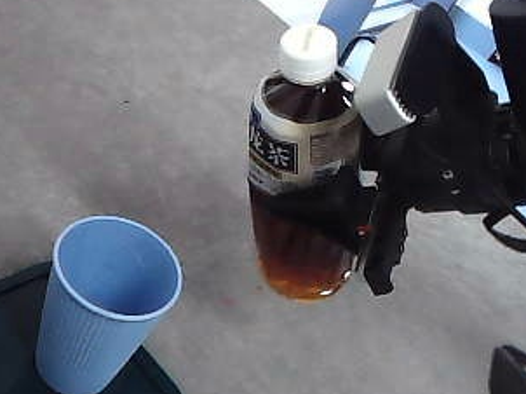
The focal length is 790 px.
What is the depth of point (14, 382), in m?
0.543
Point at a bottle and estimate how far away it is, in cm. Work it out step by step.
Position in the image: (303, 122)
Endpoints: (250, 160), (356, 163)
Apparent size = √((356 - 250)² + (163 - 160)²) = 106 px
Real size ≈ 6.9 cm
Depth = focal length · real size / apparent size = 790 · 6.9 / 106 = 51.4 cm
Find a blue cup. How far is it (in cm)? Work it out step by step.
Position in the image: (114, 283)
Endpoints: (37, 368), (149, 229)
Apparent size = √((149 - 37)² + (368 - 229)²) = 179 px
Real size ≈ 12.5 cm
Depth = focal length · real size / apparent size = 790 · 12.5 / 179 = 55.2 cm
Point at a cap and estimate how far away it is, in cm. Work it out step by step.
Position in the image: (309, 44)
Endpoints: (308, 25), (308, 84)
Apparent size = 84 - 25 = 59 px
Real size ≈ 3.5 cm
Depth = focal length · real size / apparent size = 790 · 3.5 / 59 = 46.9 cm
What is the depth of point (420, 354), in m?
0.732
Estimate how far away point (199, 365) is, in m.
0.623
